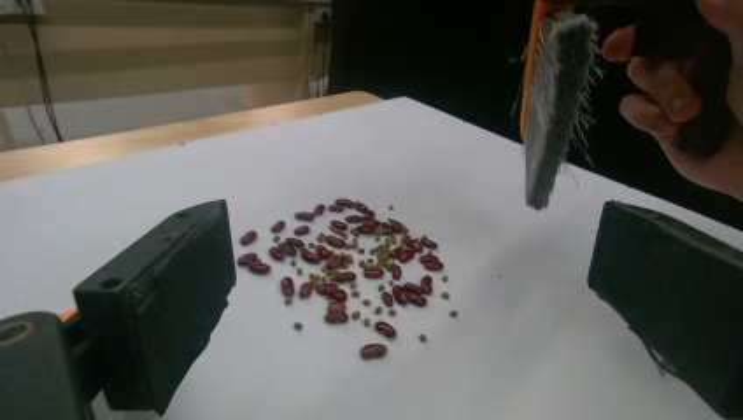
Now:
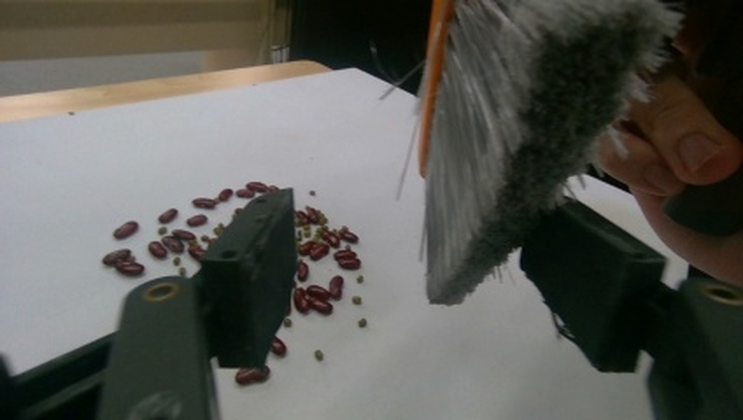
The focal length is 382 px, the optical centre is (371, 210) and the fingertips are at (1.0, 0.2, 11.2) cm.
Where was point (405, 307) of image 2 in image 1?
[488, 302]
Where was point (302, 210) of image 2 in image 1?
[386, 222]
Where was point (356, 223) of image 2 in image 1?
[433, 232]
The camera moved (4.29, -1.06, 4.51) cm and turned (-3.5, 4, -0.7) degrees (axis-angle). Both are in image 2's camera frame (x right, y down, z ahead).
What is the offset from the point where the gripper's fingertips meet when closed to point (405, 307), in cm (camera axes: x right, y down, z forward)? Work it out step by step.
Same point in image 1: (488, 302)
Lens distortion: small
With the camera's turn undone = (488, 302) rotated by (3.5, -4, 0.7) degrees = (457, 277)
Parallax in x = 457 - 405 = 52 px
Pixels from centre = 457 - 371 = 86 px
Depth = (focal length * move right - pixels from centre * move ahead) / parallax = (382 * 4.29 - 86 * 4.51) / 52 = (1638.78 - 387.86) / 52 = 1250.92 / 52 = 24.1 cm
Right of the camera = (x - centre x) * depth / focal length = (405 - 371) * 24.1 / 382 = 2.1 cm
Down from the camera = (y - centre y) * depth / focal length = (307 - 210) * 24.1 / 382 = 6.1 cm
From the fingertips = (right, down, depth) - fingertips = (2.1, 6.1, 24.1) - (1.0, 0.2, 11.2) = (1.1, 5.9, 12.9) cm
Between the fingers? no
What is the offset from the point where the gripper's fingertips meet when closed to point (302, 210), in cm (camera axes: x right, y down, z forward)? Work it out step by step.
Same point in image 1: (386, 222)
Lens distortion: small
With the camera's turn undone = (386, 222) rotated by (3.5, -4, 0.7) degrees = (359, 199)
Parallax in x = 359 - 302 = 57 px
Pixels from centre = 359 - 371 = -12 px
Depth = (focal length * move right - pixels from centre * move ahead) / parallax = (382 * 4.29 - (-12) * 4.51) / 57 = (1638.78 - (-54.12)) / 57 = 1692.9 / 57 = 29.7 cm
Right of the camera = (x - centre x) * depth / focal length = (302 - 371) * 29.7 / 382 = -5.4 cm
Down from the camera = (y - centre y) * depth / focal length = (210 - 210) * 29.7 / 382 = 0.0 cm
From the fingertips = (right, down, depth) - fingertips = (-5.4, 0.0, 29.7) - (1.0, 0.2, 11.2) = (-6.4, -0.2, 18.5) cm
Between the fingers? no
